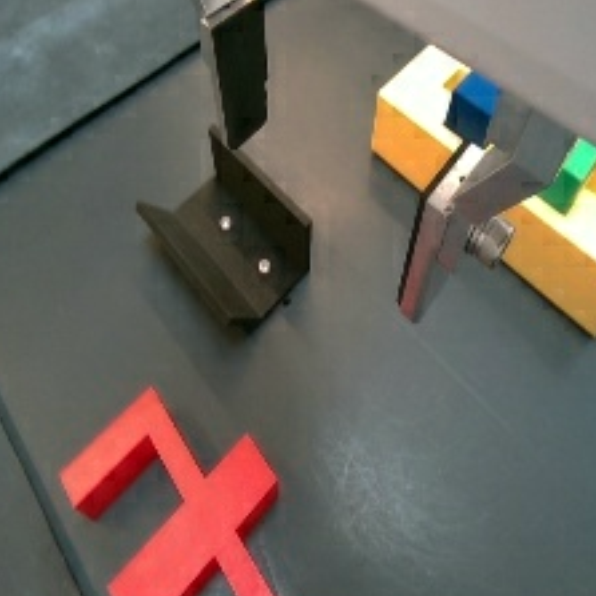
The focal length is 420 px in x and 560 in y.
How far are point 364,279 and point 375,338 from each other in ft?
0.141

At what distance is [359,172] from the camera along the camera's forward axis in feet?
1.336

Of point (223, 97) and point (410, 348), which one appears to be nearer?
point (223, 97)

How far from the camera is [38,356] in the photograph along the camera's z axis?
1.071 feet

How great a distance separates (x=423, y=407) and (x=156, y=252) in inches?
9.59

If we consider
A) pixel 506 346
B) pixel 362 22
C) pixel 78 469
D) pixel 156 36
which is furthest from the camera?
pixel 362 22

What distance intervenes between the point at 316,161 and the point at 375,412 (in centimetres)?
20.0

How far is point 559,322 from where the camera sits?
337 mm

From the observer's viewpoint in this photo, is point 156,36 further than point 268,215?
Yes

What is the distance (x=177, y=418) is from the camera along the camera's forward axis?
306mm

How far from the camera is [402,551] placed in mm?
268

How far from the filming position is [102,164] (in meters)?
0.413

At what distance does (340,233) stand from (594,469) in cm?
23.2

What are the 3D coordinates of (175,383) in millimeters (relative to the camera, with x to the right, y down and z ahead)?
(-93, 49, 317)

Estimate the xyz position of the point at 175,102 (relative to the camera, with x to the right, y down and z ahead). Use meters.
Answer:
(-0.134, -0.160, 0.452)

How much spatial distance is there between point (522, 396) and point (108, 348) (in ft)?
1.049

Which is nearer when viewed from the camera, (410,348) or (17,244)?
(410,348)

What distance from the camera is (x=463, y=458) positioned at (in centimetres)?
29.2

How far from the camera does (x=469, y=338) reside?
0.332 metres

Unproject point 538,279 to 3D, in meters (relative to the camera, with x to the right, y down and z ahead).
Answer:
(0.198, -0.012, 0.339)

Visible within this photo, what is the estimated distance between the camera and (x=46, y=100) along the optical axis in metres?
0.412

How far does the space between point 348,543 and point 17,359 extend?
271mm

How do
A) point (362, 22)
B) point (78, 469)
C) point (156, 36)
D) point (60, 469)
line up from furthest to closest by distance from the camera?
point (362, 22), point (156, 36), point (60, 469), point (78, 469)
